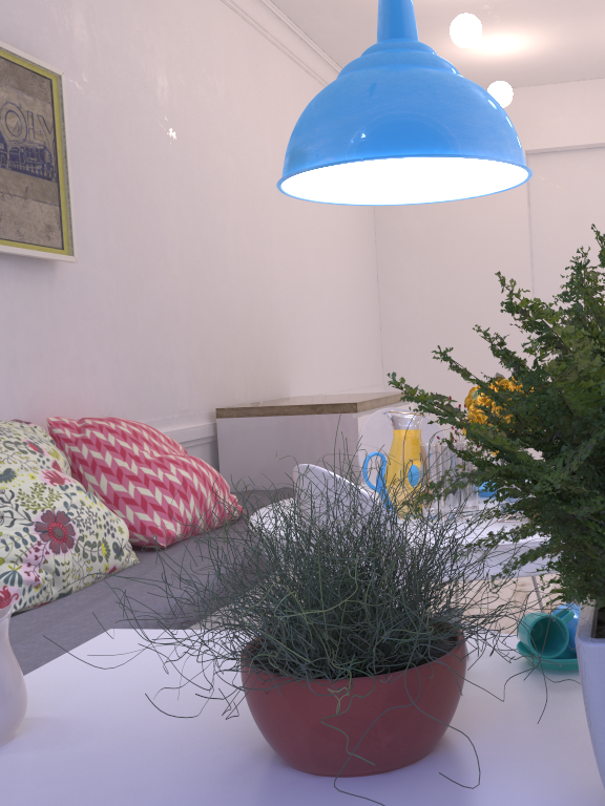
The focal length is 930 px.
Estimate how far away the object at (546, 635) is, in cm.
120.9
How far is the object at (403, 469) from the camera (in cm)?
230.0
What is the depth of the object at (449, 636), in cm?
124.7
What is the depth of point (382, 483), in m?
2.405
